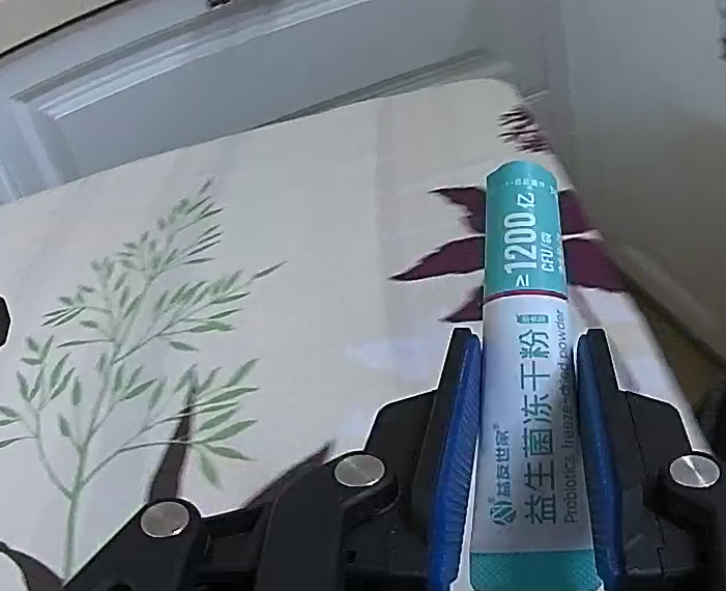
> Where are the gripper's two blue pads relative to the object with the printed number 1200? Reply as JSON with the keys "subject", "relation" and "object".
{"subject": "blue gripper pads", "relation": "on either side of", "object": "object with the printed number 1200"}
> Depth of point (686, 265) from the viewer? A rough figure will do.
about 32 inches
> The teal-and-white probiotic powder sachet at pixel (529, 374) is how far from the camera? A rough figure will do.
about 5 inches
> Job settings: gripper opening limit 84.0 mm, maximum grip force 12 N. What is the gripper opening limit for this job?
84.0 mm
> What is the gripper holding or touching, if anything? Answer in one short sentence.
The gripper has a teal-and-white packet of probiotic powder between its jaws.
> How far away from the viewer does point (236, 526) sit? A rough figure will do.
about 3 inches
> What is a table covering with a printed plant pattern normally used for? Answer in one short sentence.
It is used to protect and decorate the surface underneath.
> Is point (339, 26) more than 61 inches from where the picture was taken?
no
